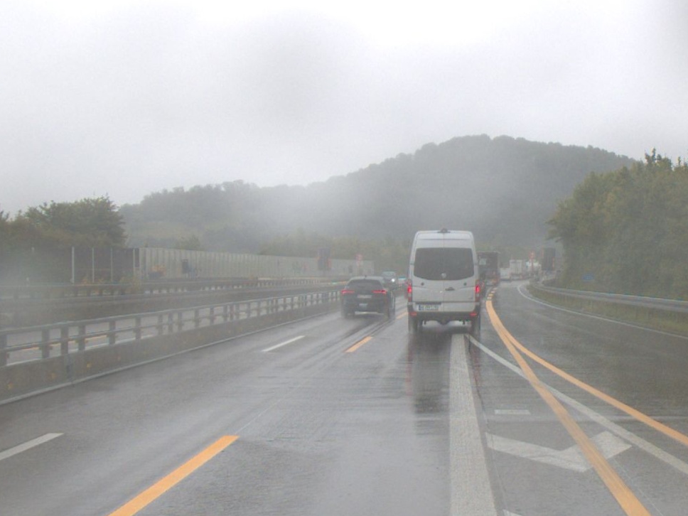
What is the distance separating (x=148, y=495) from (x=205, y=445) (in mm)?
2051

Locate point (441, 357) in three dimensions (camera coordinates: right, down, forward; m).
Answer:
(2.53, 2.48, 29.79)

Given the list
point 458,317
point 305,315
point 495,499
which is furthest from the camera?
point 305,315

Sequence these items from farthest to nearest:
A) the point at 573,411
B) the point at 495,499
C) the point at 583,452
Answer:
the point at 573,411 → the point at 583,452 → the point at 495,499

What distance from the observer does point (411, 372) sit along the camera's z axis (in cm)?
2983

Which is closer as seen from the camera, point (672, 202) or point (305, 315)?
point (305, 315)

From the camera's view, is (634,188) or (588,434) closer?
(588,434)

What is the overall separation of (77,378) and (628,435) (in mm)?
8601

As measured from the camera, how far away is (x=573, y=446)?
9.98 metres

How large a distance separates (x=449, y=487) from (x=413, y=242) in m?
21.8

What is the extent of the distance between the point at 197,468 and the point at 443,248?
2081 cm

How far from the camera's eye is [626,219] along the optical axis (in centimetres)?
6217

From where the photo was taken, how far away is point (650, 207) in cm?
5430

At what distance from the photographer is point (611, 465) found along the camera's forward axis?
9353 millimetres

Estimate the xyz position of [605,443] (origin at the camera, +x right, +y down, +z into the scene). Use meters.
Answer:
(2.43, 1.66, 10.52)

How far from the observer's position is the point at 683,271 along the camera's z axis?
46.5 meters

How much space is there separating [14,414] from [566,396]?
668cm

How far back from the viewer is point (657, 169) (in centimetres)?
5744

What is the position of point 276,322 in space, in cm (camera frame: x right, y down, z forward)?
(-191, 177, 3339)

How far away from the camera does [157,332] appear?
70.6ft

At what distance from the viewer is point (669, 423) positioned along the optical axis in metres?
11.6

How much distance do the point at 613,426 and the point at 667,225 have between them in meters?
41.1

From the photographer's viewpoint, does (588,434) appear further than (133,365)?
No
